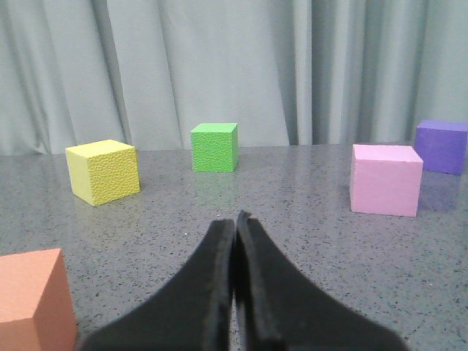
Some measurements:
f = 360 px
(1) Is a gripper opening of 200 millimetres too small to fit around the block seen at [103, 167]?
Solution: No.
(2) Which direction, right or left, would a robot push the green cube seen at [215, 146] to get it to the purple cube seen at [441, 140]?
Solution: Right.
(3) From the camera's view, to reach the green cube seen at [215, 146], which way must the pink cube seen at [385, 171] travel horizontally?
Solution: Left.
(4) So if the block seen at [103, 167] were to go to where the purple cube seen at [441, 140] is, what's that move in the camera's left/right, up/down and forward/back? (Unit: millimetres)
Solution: Right by 427 millimetres, up by 35 millimetres and forward by 62 millimetres.
